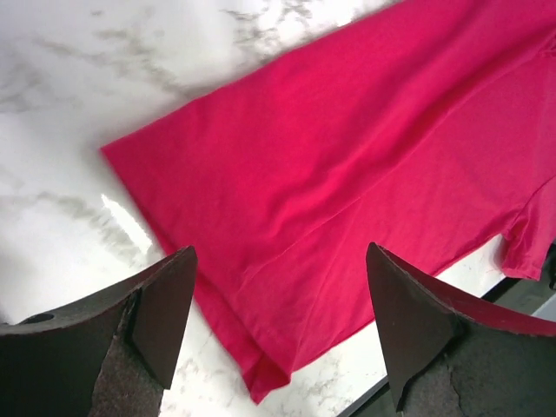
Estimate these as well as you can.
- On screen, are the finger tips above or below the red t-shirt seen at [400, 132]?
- In the camera image, the finger tips are below the red t-shirt seen at [400, 132].
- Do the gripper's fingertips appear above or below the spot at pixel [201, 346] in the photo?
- The gripper's fingertips appear above the spot at pixel [201, 346] in the photo.
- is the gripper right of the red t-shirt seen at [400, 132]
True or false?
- False.
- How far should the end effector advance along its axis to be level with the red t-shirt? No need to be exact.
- 6 in or so.
